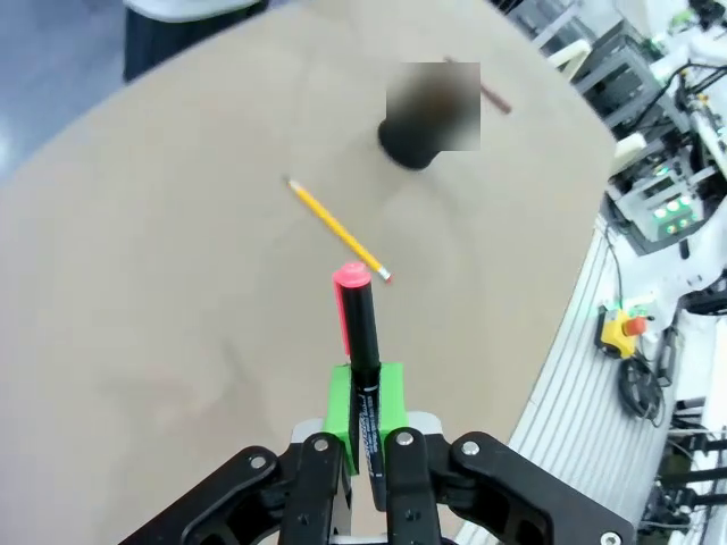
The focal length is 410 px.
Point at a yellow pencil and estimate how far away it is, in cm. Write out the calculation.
Location: (307, 198)
Opposite edges: (286, 177), (390, 281)
Apparent size = sqrt((390 - 286)^2 + (281 - 177)^2) = 147 px
Physical size ≈ 15.8 cm
Distance = focal length * physical size / apparent size = 410 * 15.8 / 147 = 44.1 cm
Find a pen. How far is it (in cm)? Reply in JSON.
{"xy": [352, 278], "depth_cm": 13.0}
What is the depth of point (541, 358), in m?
0.503
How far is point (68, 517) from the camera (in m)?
0.250
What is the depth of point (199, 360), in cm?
34.5
